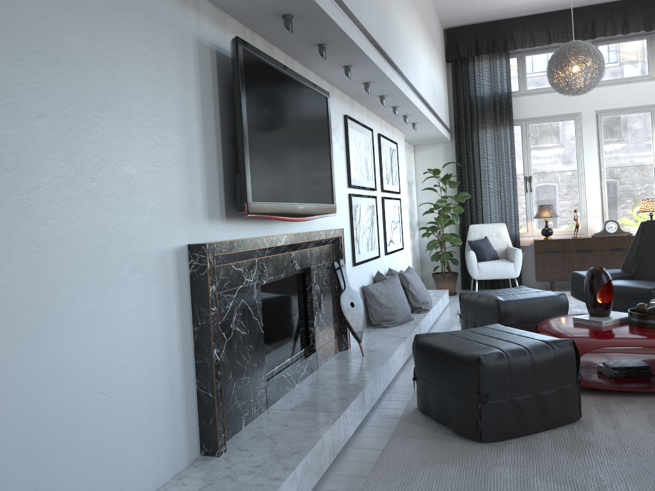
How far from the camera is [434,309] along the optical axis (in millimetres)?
5086

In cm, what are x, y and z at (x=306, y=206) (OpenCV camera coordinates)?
(-11, -8, 286)

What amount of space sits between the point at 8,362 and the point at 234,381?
1053 mm

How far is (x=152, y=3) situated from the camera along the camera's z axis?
6.32 ft

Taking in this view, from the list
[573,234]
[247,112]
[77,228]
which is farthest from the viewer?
[573,234]

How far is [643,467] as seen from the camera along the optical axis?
6.78 ft

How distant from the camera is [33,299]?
1.39 meters

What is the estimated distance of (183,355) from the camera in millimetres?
1981

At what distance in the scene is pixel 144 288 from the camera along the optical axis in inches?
70.8

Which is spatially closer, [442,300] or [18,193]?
[18,193]

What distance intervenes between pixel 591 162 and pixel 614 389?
179 inches

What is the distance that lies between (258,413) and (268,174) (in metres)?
1.03

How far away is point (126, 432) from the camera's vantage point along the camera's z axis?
1682 millimetres

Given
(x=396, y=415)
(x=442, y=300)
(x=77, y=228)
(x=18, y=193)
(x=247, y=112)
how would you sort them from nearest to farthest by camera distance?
(x=18, y=193) < (x=77, y=228) < (x=247, y=112) < (x=396, y=415) < (x=442, y=300)

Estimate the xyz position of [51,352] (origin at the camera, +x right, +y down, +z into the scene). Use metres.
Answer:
(-0.70, 0.33, 1.43)

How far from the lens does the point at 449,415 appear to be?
99.5 inches

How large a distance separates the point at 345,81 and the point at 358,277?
1.41 m

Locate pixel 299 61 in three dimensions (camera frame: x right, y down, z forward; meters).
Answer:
(-0.16, -0.92, 3.23)

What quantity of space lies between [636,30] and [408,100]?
3.63m

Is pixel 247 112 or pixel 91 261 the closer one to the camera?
pixel 91 261

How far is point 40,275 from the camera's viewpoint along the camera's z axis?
4.63ft

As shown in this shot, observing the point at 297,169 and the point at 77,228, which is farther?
the point at 297,169

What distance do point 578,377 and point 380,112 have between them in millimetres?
2982
